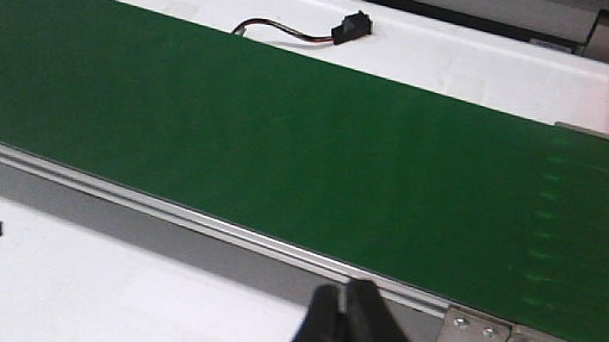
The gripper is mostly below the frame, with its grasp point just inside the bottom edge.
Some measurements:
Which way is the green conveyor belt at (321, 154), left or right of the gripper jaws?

Left

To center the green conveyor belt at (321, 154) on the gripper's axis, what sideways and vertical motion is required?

Left: 1.7cm / down: 4.9cm

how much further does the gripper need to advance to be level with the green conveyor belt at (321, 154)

Approximately 24.9cm

